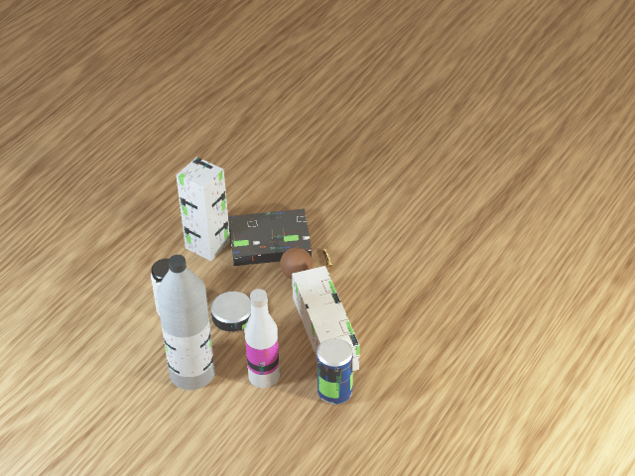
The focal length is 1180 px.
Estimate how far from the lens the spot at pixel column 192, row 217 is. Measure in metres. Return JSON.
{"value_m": 2.43}
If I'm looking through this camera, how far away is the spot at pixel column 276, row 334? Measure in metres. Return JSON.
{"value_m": 2.18}
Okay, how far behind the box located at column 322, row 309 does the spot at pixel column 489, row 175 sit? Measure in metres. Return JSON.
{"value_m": 0.38}
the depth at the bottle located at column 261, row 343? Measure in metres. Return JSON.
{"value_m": 2.17}
